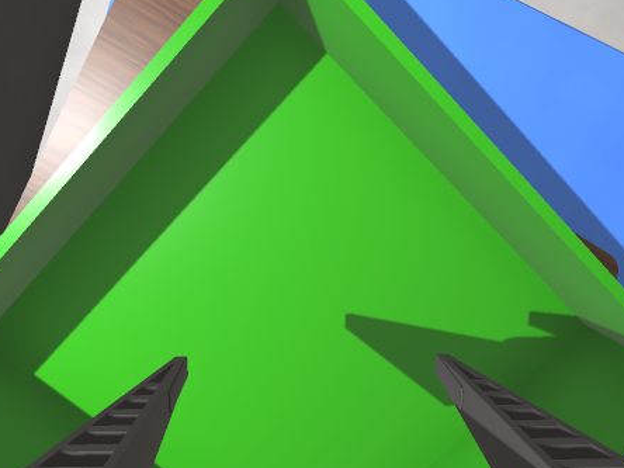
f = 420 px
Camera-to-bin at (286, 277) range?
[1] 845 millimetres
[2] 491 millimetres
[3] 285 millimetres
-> [3]
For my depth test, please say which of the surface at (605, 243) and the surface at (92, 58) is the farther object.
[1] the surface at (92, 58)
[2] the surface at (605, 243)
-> [2]
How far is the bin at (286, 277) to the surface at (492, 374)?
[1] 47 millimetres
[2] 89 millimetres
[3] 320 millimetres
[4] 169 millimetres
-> [4]
